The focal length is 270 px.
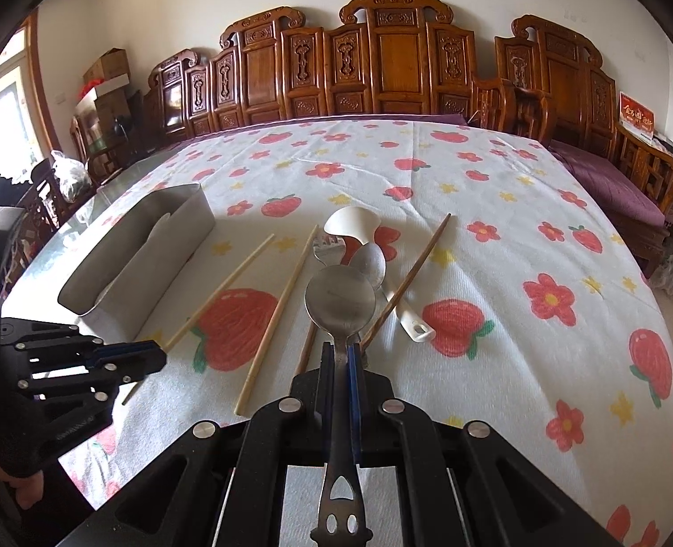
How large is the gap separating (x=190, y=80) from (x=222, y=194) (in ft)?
5.106

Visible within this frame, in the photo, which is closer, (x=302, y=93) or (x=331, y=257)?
(x=331, y=257)

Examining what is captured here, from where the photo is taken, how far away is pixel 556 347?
0.148 m

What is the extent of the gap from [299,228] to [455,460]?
0.256m

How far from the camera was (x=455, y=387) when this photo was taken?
14.6 centimetres

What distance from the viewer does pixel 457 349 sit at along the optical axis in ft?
0.538

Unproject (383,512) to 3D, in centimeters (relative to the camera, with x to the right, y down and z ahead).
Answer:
(2.4, 12.2, 10.0)

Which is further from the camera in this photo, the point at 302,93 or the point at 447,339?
the point at 302,93

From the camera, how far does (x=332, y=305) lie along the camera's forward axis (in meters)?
0.151

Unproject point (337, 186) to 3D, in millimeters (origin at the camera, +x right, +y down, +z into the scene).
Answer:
(2, -111, 341)

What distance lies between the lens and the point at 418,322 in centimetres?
17.3

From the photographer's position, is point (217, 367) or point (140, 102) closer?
point (217, 367)

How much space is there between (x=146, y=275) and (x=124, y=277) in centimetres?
2.8

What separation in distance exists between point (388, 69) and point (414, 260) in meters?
1.194

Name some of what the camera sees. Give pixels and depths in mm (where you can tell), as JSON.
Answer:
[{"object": "tray", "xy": [133, 251]}, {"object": "purple cushion", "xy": [609, 185]}, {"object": "strawberry-and-flower tablecloth", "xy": [520, 216], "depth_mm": 262}, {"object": "large metal spoon", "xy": [341, 296], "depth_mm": 153}]

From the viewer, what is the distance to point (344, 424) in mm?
87

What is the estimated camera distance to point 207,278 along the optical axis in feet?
0.807

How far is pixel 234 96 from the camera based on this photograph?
48.15 inches
